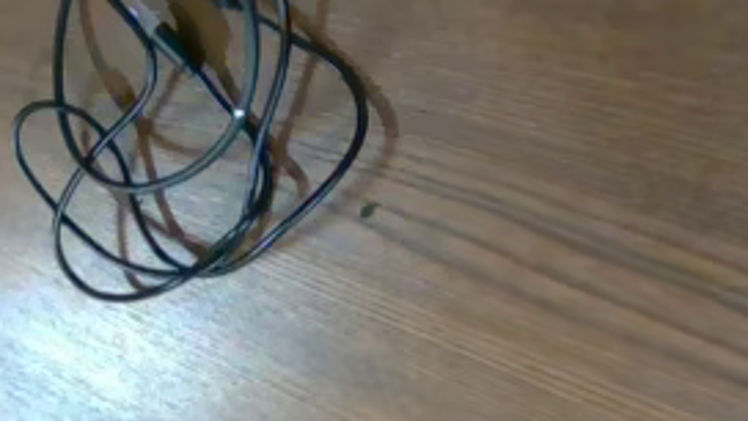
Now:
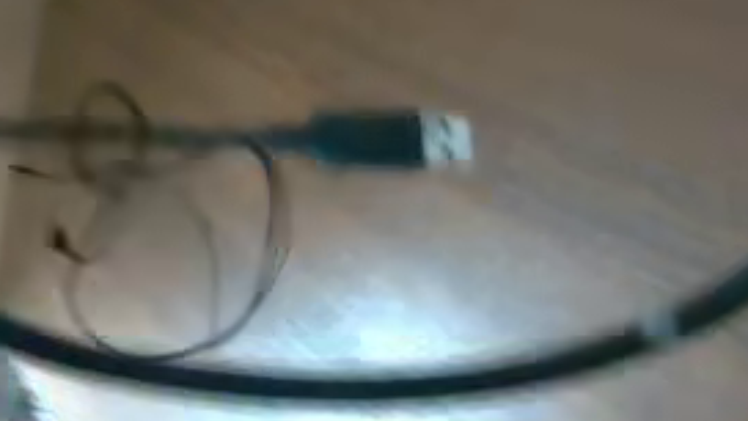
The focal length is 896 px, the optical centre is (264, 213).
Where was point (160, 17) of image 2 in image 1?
out of view
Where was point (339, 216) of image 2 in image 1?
out of view
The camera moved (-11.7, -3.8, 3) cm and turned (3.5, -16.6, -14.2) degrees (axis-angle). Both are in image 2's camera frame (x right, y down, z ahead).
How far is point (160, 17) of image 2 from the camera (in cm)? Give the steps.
In image 1: out of view, so can't triangulate
Estimated depth ≈ 65.1 cm
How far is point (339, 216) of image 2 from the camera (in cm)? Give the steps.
In image 1: out of view, so can't triangulate
Estimated depth ≈ 49.5 cm
